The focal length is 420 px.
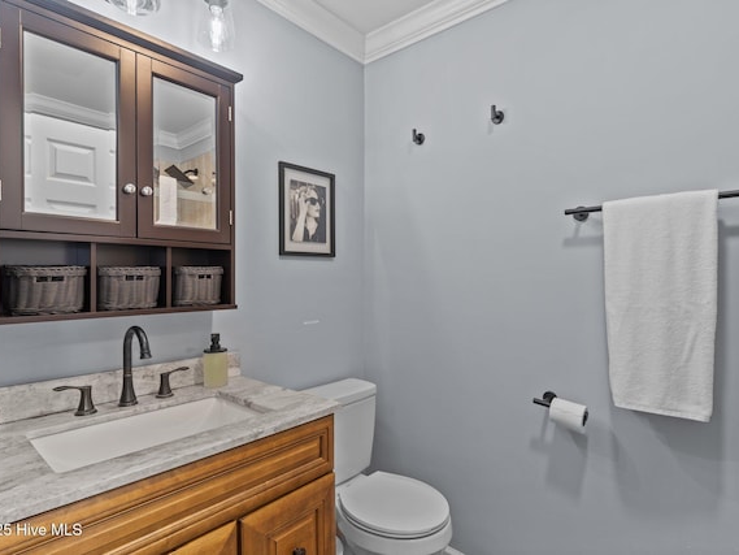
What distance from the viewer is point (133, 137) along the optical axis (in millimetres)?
1232

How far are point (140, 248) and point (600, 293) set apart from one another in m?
1.58

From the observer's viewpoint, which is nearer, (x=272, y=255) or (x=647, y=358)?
(x=647, y=358)

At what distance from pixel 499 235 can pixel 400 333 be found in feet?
2.26

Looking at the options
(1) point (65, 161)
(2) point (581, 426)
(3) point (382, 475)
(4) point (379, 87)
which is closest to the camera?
(1) point (65, 161)

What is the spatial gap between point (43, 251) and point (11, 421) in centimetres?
46

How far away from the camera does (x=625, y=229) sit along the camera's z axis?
1.35 meters

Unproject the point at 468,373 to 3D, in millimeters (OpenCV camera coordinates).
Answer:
(437, 425, 1829)

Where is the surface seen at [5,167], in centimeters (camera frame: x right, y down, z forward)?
(-88, -27, 103)

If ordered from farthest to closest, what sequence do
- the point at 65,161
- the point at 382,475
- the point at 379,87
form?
the point at 379,87, the point at 382,475, the point at 65,161

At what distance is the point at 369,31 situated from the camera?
2.13m

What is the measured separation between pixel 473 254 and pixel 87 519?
1.52 m

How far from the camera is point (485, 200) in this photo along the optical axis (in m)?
1.77

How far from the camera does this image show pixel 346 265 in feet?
7.02

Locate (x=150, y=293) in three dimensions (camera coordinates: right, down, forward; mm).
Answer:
(-673, 48, 1294)

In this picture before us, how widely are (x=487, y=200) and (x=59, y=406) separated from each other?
1654 millimetres

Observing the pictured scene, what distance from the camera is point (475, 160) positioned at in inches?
70.8

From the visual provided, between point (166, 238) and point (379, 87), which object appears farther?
point (379, 87)

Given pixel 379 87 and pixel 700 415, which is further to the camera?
pixel 379 87

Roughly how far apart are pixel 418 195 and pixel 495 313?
0.67m

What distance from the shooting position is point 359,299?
2.22m

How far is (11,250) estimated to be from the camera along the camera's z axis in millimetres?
1139

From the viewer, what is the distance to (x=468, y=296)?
183cm
